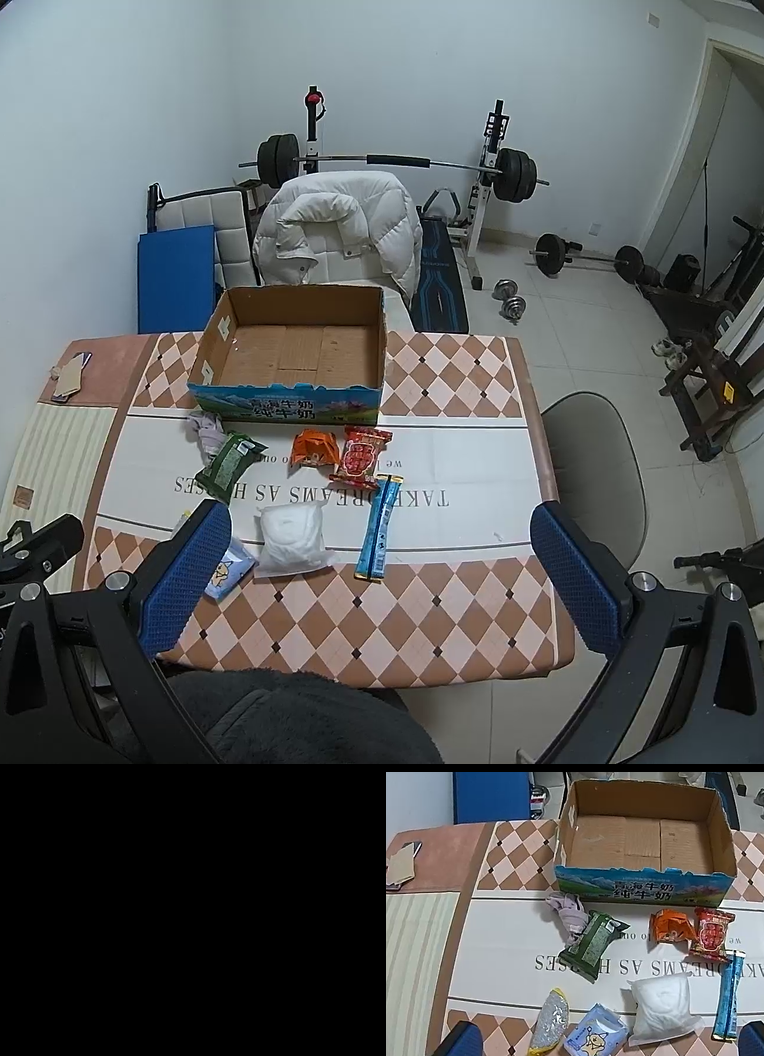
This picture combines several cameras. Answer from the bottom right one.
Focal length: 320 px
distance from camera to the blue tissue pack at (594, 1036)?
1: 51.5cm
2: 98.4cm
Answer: 1
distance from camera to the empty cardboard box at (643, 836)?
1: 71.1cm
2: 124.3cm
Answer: 1
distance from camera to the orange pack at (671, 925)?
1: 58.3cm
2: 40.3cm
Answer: 1
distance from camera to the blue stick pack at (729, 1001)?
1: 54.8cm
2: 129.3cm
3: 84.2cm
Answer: 1
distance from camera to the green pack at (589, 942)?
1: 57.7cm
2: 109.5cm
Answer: 1
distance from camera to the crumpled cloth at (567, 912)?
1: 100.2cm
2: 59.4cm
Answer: 2
